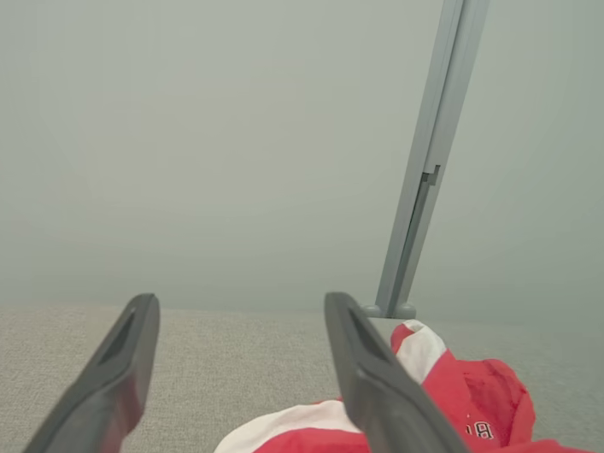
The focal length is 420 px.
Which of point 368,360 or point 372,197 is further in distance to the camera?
point 372,197

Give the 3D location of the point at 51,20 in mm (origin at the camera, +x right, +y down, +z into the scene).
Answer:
(-345, -287, 570)

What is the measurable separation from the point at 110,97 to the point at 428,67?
18.79 inches

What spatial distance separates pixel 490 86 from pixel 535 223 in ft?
0.860

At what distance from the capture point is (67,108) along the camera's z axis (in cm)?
60.4

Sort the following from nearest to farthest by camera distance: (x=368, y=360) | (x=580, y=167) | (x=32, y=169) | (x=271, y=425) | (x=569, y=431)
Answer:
(x=368, y=360) < (x=271, y=425) < (x=569, y=431) < (x=32, y=169) < (x=580, y=167)

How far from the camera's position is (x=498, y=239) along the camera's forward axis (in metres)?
0.809

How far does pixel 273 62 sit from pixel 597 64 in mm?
513

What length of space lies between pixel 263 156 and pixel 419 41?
0.282m

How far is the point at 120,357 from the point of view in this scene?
78 mm

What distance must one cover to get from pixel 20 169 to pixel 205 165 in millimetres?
287

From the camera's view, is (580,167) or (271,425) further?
(580,167)

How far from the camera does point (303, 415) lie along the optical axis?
0.856ft

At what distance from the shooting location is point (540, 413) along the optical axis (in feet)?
1.102

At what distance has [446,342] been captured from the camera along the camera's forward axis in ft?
1.446

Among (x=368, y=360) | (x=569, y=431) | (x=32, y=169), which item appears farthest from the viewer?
(x=32, y=169)

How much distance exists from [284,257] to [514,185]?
0.414m

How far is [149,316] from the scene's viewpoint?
0.092 meters

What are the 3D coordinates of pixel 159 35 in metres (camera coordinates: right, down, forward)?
(-0.202, -0.269, 0.603)

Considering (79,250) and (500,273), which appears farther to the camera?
(500,273)

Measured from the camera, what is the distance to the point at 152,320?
0.304 ft

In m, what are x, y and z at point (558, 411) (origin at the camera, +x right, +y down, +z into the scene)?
(0.204, 0.147, 0.340)

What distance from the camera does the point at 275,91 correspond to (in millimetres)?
656
